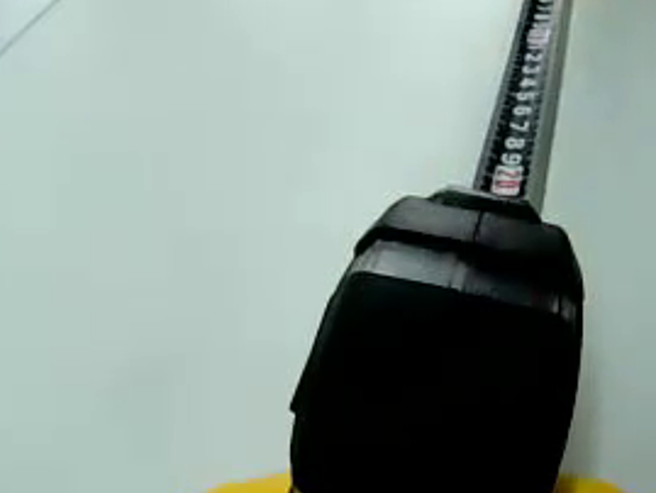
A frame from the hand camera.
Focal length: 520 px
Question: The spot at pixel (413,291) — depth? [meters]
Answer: About 0.074 meters.

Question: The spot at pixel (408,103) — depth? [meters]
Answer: About 0.229 meters.

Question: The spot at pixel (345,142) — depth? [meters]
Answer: About 0.220 meters.

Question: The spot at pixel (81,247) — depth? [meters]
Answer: About 0.213 meters.

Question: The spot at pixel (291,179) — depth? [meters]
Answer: About 0.213 meters.

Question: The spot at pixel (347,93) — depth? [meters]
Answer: About 0.238 meters.

